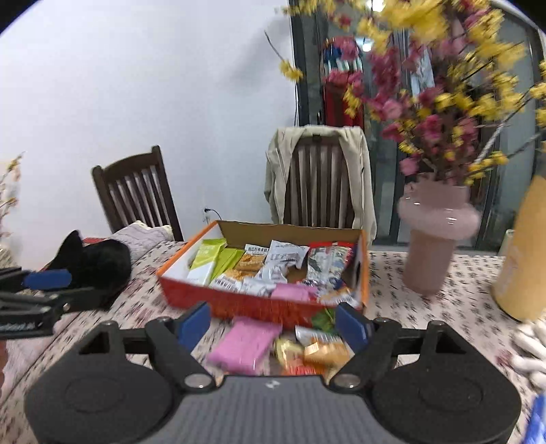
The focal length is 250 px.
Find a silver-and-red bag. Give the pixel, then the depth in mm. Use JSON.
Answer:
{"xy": [327, 259], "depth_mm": 458}

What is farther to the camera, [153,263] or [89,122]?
[89,122]

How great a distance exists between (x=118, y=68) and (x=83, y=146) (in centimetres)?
40.1

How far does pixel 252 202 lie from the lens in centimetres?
191.3

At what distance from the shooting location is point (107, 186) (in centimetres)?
79.5

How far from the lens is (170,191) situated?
116.1cm

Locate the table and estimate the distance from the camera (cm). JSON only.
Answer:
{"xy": [426, 307], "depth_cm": 36.5}

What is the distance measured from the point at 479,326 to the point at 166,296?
541 millimetres

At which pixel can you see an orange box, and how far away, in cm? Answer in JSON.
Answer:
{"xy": [238, 303], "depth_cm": 35.2}

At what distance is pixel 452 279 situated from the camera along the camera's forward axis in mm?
416

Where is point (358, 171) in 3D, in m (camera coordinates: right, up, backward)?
(0.390, 0.348, -1.102)

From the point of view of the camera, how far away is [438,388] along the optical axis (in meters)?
0.045

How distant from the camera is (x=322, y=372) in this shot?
26.6cm

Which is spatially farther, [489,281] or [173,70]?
[173,70]

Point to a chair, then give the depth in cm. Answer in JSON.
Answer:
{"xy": [137, 195], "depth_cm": 97.2}

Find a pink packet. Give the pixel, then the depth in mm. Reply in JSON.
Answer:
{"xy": [245, 344], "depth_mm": 320}

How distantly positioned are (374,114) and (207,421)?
42.2 centimetres

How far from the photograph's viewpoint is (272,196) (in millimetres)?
1316

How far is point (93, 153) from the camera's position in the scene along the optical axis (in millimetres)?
736

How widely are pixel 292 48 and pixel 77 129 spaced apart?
1485 mm

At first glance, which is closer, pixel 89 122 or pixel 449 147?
pixel 449 147

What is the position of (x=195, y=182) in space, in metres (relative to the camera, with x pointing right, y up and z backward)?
(-0.490, 0.390, -1.486)
